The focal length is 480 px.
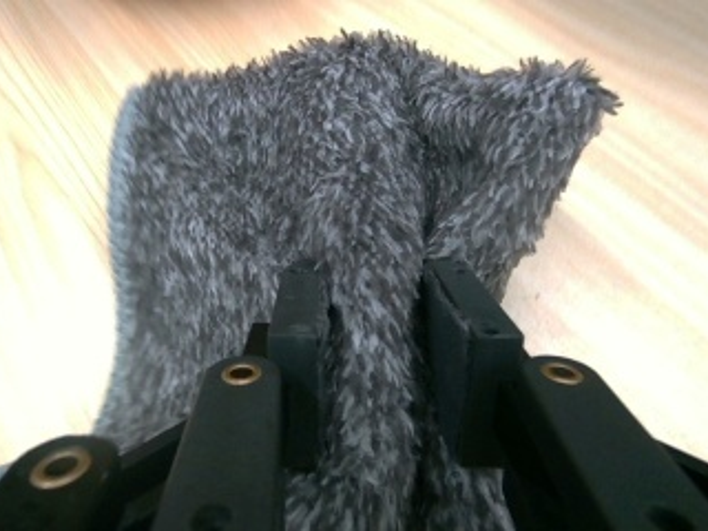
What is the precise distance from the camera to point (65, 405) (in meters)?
0.120

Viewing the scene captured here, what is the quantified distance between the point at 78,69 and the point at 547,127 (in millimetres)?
161

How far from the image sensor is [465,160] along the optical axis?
0.128m

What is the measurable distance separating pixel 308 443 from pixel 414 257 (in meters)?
0.044

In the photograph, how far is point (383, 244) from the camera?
0.333 ft

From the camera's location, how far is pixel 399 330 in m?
0.093

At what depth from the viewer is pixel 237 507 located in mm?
48

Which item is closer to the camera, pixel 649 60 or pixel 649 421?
pixel 649 421

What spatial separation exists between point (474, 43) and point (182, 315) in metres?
0.141

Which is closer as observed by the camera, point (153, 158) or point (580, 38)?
point (153, 158)

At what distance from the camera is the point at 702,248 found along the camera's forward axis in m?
0.140

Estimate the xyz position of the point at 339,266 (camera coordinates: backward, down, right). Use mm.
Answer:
(-100, 0, -3)

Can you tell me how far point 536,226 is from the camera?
11.4cm

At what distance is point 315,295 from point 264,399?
2.7 cm

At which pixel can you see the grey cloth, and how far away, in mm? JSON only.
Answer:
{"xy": [350, 167], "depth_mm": 122}

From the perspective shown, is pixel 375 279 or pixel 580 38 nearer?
pixel 375 279

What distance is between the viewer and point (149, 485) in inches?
2.56

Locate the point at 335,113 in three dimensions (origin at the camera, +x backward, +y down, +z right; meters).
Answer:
(-0.140, -0.044, -0.006)
